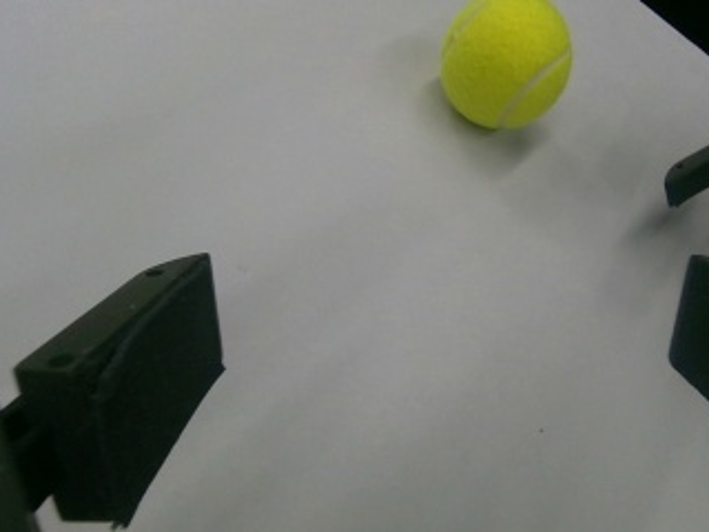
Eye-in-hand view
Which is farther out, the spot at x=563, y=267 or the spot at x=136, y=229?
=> the spot at x=563, y=267
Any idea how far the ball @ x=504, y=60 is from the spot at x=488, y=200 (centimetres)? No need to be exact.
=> 7 centimeters
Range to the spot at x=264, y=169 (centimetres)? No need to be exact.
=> 22 centimeters
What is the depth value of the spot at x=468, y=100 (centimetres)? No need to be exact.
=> 24 centimeters
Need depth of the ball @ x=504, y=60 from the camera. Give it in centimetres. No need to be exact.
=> 21 centimeters
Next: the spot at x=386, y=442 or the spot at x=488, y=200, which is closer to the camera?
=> the spot at x=386, y=442
